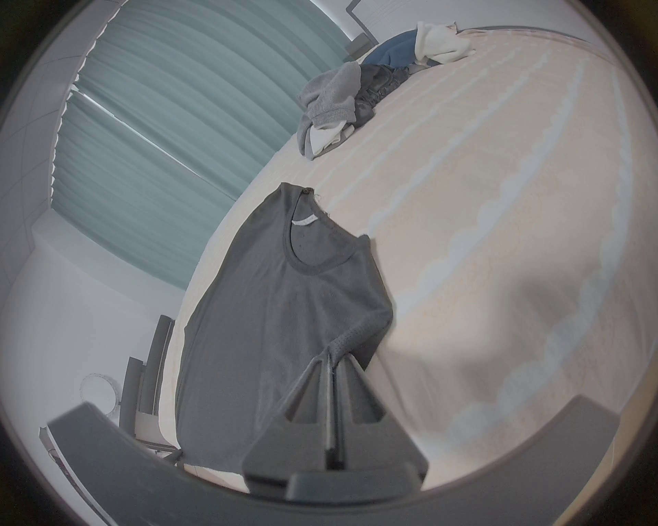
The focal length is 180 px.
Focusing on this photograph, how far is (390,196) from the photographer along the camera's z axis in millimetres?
158

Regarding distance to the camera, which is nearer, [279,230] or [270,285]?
[270,285]

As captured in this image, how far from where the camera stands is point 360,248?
14.2cm

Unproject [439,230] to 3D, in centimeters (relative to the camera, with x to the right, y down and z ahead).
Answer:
(7.7, -2.2, 11.0)

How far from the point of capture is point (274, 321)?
173 millimetres

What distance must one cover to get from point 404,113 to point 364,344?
1.059ft

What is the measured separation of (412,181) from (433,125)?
0.101 metres

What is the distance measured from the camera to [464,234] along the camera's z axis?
96 mm

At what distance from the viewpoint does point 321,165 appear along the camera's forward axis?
1.038ft

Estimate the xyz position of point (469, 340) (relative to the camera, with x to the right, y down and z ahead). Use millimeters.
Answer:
(72, 39, 71)

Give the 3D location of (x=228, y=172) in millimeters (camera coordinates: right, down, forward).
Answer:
(-897, -814, 1356)

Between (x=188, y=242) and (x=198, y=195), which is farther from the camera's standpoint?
(x=188, y=242)

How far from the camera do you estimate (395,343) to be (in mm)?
98

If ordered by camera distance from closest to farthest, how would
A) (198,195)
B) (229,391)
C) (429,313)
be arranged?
1. (429,313)
2. (229,391)
3. (198,195)

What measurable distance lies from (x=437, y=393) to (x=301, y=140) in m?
0.525

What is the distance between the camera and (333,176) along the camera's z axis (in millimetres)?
255

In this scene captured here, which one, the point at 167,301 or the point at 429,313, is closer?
the point at 429,313

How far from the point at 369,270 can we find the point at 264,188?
619mm

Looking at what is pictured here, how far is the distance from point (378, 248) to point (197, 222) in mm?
2066

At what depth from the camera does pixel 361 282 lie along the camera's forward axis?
12.6 centimetres

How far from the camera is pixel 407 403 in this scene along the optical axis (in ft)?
0.250

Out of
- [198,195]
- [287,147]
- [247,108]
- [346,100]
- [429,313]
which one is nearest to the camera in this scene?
[429,313]
